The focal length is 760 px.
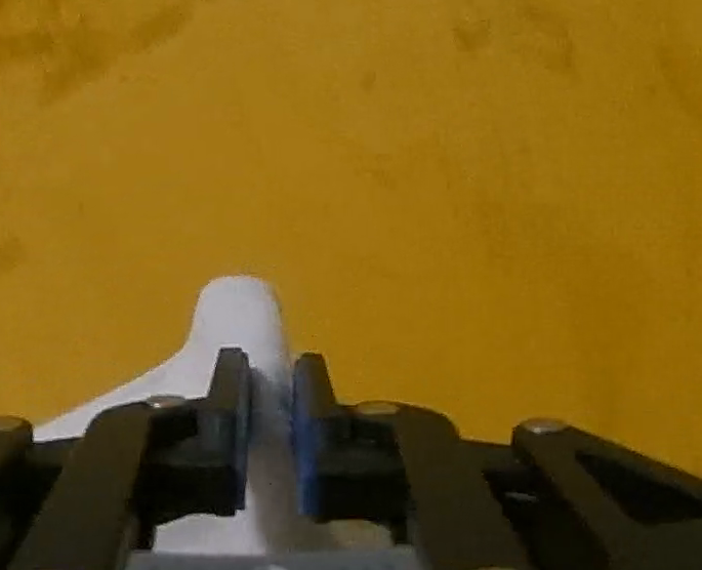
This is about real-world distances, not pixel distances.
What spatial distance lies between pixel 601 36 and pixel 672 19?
3.0 cm

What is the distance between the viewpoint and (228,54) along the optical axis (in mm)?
395

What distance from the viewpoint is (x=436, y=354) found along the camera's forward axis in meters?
0.19

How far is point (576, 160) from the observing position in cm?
22.7

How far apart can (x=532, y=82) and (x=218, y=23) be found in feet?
0.79

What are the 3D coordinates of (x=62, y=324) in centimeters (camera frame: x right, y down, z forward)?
(-10.5, 1.6, 26.5)

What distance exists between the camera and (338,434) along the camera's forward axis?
10.1 centimetres

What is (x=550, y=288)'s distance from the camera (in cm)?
19.4

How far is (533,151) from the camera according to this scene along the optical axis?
0.781 ft

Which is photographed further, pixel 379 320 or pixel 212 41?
pixel 212 41

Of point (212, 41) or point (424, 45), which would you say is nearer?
point (424, 45)

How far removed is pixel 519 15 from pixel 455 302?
168mm

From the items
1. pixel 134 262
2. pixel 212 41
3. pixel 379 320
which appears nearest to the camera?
pixel 379 320

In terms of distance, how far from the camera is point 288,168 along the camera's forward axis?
0.935 feet

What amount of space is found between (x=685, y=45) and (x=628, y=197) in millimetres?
87

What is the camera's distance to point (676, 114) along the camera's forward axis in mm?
226

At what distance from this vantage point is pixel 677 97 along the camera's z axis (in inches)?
9.14

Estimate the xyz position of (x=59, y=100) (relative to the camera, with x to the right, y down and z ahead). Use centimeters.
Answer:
(-18.5, -11.5, 45.1)

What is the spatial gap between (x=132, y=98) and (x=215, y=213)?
0.16 metres

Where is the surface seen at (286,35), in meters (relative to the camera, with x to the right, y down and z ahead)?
(-0.033, -0.131, 0.385)

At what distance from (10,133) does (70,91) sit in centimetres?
4.8

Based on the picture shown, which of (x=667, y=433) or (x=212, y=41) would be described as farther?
(x=212, y=41)

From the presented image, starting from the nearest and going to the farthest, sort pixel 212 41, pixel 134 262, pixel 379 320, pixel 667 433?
pixel 667 433 → pixel 379 320 → pixel 134 262 → pixel 212 41
